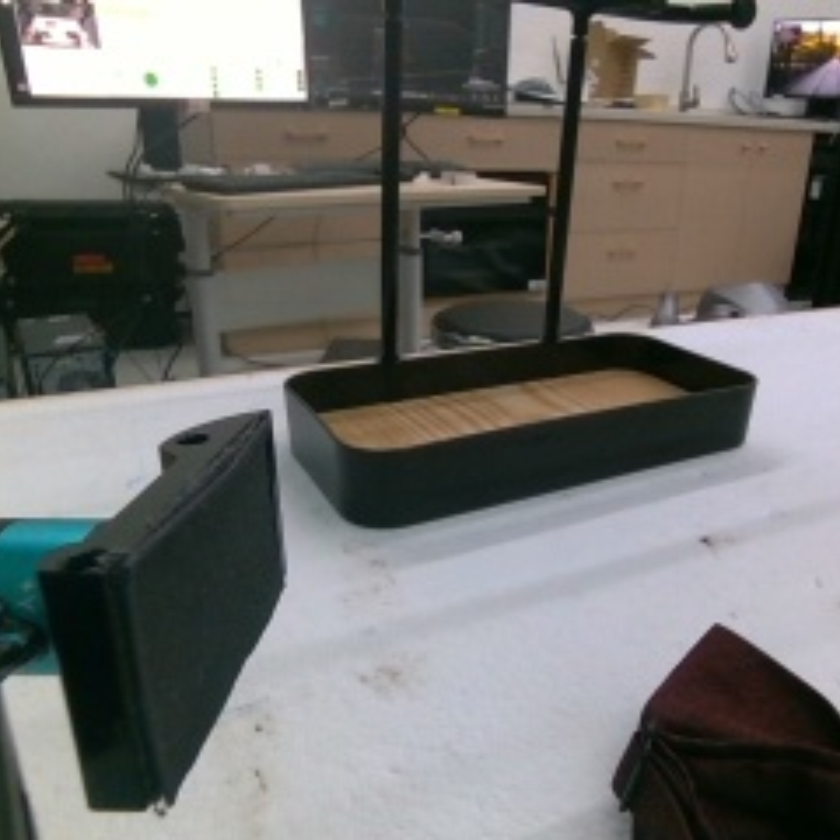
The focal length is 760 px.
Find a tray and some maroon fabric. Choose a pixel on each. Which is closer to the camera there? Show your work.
Tray: at (652, 411), depth ≈ 31.6 cm
Maroon fabric: at (747, 761), depth ≈ 14.8 cm
Depths: 14.8 < 31.6
Closer to the camera: maroon fabric
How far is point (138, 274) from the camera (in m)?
2.54
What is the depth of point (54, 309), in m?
2.52
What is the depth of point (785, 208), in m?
3.46
